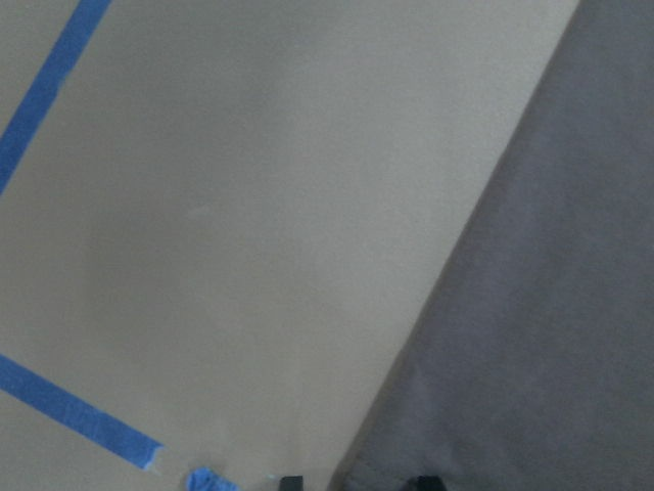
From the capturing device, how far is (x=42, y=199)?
164 millimetres

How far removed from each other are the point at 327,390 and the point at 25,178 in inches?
5.00

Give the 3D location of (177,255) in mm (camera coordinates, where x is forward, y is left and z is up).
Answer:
(162, 51, -2)

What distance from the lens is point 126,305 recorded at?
6.36 inches

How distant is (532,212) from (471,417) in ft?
0.23

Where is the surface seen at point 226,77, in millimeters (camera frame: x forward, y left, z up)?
(165, 35, 59)

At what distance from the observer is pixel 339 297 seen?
0.526 ft

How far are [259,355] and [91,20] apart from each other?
0.13 m

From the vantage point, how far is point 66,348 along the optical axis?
0.528 ft

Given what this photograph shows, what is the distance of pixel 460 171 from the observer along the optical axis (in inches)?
6.37

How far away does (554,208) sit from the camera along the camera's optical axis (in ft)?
0.53

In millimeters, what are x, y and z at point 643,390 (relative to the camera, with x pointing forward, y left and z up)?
(157, -105, -47)

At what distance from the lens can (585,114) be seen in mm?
162

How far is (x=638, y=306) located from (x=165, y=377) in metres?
0.16

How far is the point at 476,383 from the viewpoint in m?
0.16

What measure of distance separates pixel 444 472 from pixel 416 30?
0.15 meters

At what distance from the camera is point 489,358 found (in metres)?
0.16

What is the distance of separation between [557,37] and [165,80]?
13.7 cm
